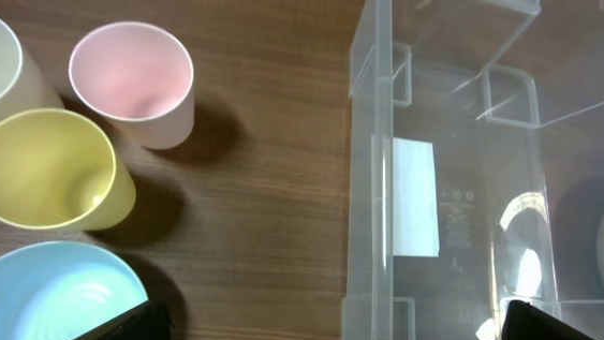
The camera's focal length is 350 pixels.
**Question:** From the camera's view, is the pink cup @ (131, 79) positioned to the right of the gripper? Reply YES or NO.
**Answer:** NO.

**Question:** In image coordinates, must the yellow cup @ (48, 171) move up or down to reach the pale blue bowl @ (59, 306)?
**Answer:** down

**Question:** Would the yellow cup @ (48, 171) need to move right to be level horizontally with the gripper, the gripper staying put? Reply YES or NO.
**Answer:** YES.

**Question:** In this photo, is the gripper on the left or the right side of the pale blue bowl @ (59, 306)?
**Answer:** right

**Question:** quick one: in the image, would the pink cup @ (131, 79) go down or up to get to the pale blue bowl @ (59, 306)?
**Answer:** down

